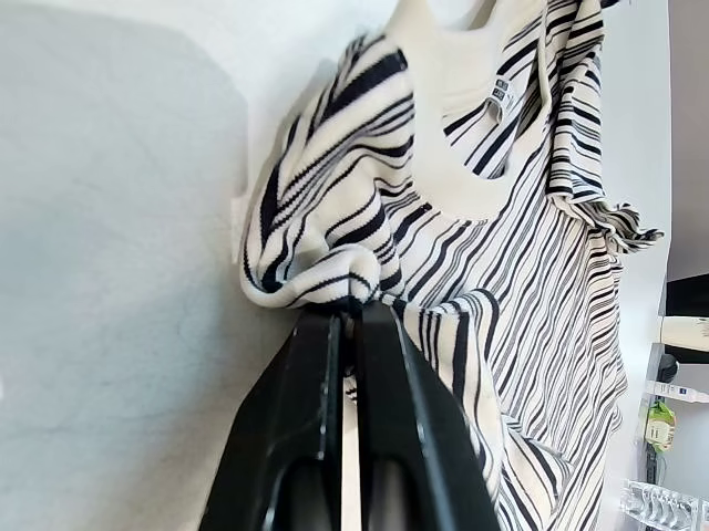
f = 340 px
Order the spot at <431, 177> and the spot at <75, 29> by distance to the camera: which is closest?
spot at <75, 29>

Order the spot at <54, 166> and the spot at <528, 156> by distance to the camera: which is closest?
spot at <54, 166>

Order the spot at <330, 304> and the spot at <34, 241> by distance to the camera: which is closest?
spot at <34, 241>

